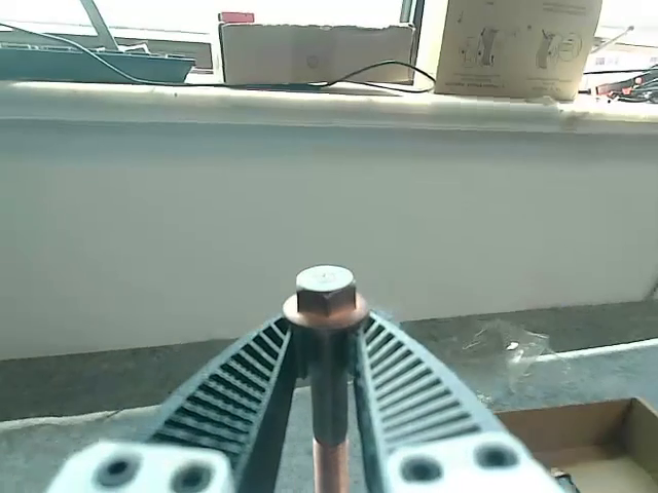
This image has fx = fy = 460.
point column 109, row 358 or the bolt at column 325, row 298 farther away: point column 109, row 358
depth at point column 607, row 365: 52.4 cm
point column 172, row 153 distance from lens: 43.3 cm
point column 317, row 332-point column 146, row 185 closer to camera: point column 317, row 332
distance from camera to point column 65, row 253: 43.7 cm
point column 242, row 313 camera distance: 50.9 cm
